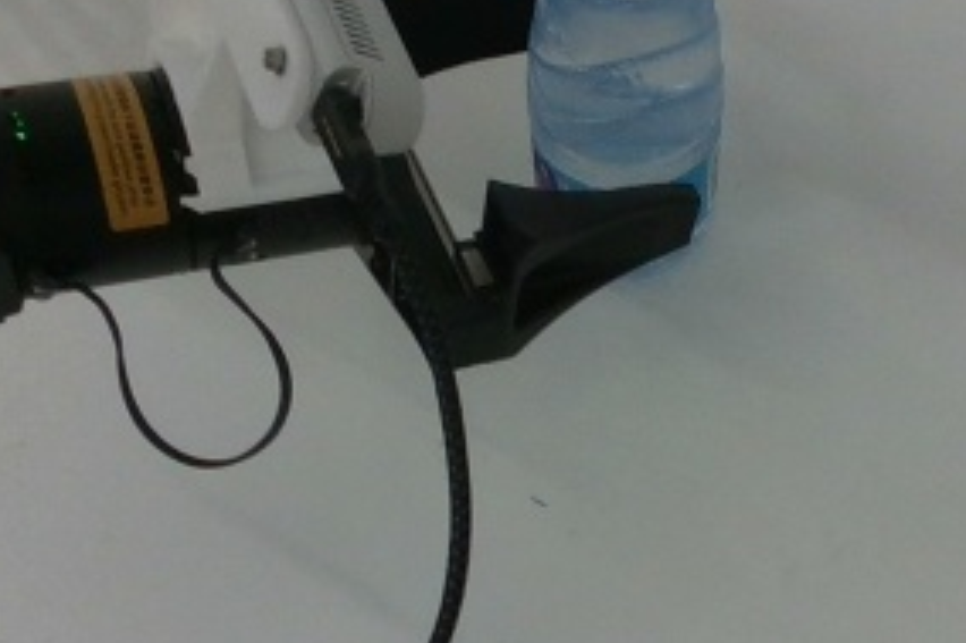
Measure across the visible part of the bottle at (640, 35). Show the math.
True size ~ 6.1 cm
Opposite edges: (532, 35), (719, 35)
Apparent size = 719 - 532 = 187 px
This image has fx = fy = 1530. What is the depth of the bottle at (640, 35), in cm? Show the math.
Distance from the camera = focal length * true size / apparent size = 1530 * 6.1 / 187 = 49.9 cm
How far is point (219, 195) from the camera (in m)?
0.403
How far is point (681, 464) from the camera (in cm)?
53.0
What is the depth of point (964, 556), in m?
0.515
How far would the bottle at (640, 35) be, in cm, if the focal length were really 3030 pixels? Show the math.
Distance from the camera = focal length * true size / apparent size = 3030 * 6.1 / 187 = 98.8 cm
